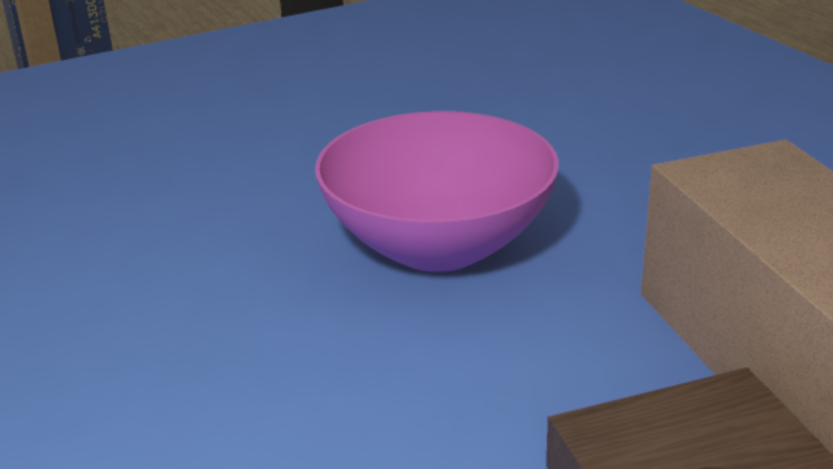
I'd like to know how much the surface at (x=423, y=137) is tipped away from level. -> ~66°.
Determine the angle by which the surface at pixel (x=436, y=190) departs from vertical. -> ~46°.
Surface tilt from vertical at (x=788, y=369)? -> ~0°.
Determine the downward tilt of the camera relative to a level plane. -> ~31°.
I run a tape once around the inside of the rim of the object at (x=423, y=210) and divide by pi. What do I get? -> ~17.7 cm.
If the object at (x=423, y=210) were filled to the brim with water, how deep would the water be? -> ~7.4 cm.
